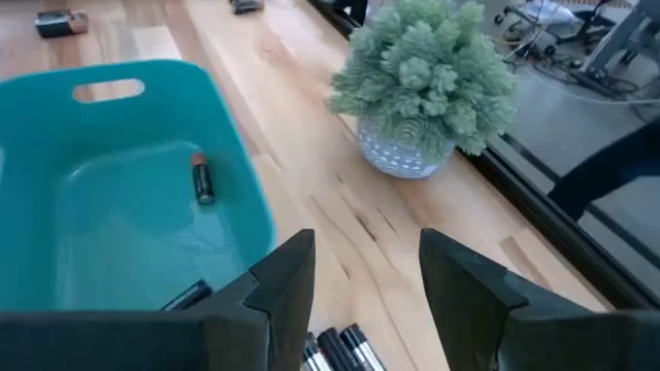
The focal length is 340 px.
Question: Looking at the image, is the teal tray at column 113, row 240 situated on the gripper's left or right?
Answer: Left, that's it.

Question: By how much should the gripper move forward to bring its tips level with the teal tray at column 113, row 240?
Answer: About 4.5 inches along the axis.

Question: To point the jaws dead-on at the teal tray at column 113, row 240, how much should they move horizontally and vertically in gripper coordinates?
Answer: Move the gripper 6.7 inches to the left and 2.6 inches down.

